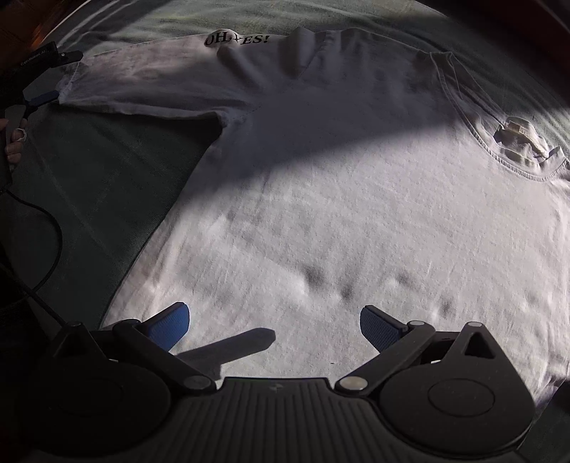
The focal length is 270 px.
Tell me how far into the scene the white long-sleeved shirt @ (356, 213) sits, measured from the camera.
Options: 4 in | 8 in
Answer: 8 in
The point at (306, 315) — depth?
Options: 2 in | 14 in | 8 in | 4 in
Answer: 8 in
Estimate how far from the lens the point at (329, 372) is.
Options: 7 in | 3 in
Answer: 7 in
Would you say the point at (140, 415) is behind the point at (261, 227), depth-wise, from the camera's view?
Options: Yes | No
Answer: No
